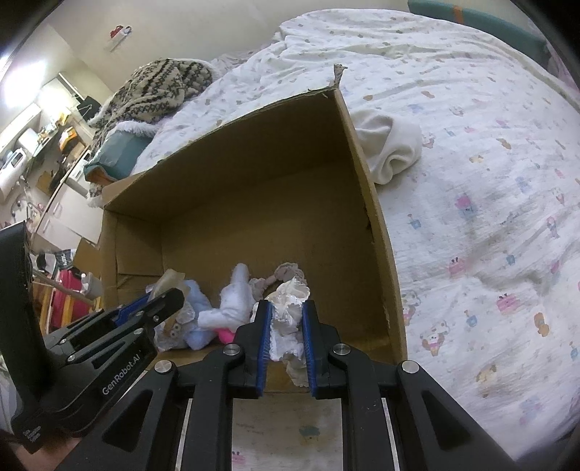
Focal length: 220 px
- Give the depth of the rolled white cloth seen at (x=388, y=145) relative to the camera. Reply in plain English.
- It's 0.196 meters away.
- what depth is the crumpled cream scrunchie seen at (x=288, y=319) at
Reply in plain English.
- It's 0.113 meters away.
- Tell me the distance from the viewpoint to pixel (x=154, y=153). Reply in plain English.
- 0.465 meters, roughly.
- Which is at less depth: pixel (x=455, y=338) or pixel (x=427, y=165)? Reply in plain English.
- That would be pixel (x=455, y=338).
- Please report the distance between the lens and pixel (x=258, y=205). Reply in plain English.
- It's 0.242 meters away.
- Say how far the rolled white cloth seen at (x=388, y=145) is from pixel (x=154, y=153). Reply in plain English.
- About 0.547 meters apart.
- Estimate how far from the lens pixel (x=291, y=231) is. Reply in plain English.
- It's roughly 0.226 meters from the lens.
- nearer the camera? pixel (x=173, y=272) or pixel (x=253, y=186)
Reply in plain English.
- Looks like pixel (x=173, y=272).
